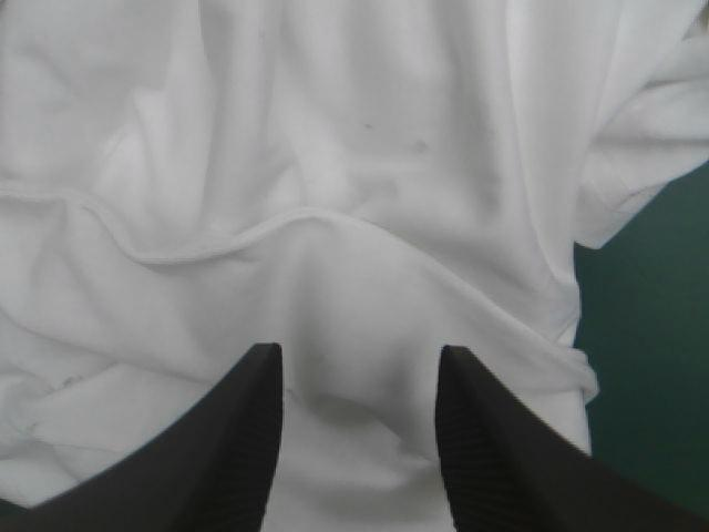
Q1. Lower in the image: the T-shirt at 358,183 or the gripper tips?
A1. the gripper tips

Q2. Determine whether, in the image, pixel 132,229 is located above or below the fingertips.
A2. above

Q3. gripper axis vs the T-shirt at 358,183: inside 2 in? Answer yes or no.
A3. yes

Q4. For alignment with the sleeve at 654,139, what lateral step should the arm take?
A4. 8.0 cm right

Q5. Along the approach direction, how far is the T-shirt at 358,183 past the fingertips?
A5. about 6.0 cm

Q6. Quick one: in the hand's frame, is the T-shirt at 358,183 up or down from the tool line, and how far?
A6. 3.0 cm up

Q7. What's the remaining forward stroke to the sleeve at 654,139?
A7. about 4.8 cm

